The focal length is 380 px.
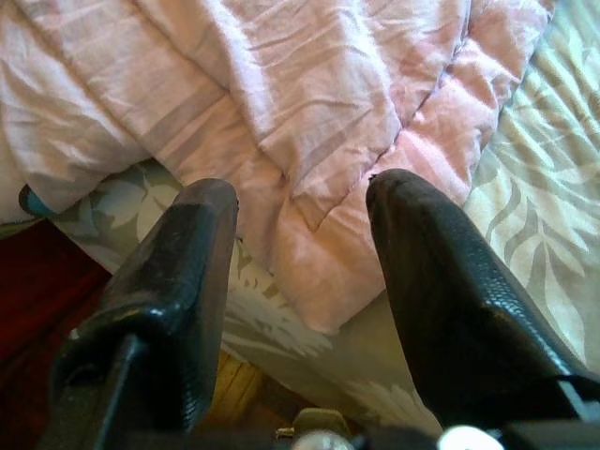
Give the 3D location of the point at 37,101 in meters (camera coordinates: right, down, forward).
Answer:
(-0.140, -0.064, 0.198)

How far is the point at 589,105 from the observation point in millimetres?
222

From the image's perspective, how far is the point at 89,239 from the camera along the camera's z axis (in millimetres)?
280

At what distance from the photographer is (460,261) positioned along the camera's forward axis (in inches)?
2.38

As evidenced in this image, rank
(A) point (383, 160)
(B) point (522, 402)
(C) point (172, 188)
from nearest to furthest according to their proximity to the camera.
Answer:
1. (B) point (522, 402)
2. (A) point (383, 160)
3. (C) point (172, 188)

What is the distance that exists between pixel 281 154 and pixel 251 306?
0.098 metres

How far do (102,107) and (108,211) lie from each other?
7.3 centimetres

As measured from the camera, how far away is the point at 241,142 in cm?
19.3

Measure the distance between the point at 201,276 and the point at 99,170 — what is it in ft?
0.591

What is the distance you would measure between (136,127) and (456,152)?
170 millimetres

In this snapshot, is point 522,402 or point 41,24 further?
point 41,24

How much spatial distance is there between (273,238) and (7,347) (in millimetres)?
602

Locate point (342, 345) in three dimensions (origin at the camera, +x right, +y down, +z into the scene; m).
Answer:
(0.025, 0.071, 0.211)

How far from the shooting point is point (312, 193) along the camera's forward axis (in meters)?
0.182

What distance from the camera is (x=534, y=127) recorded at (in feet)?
0.703

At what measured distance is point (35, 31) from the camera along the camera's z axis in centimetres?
20.1

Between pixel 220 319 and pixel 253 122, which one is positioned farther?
pixel 253 122

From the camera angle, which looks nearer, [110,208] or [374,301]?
[374,301]

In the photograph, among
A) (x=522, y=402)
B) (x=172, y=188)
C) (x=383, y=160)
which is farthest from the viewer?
(x=172, y=188)

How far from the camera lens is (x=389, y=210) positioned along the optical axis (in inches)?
3.51

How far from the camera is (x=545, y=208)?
0.638ft

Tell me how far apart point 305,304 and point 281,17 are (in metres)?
0.152

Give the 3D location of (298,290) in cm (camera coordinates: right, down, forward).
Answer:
(0.0, 3.6, 19.3)
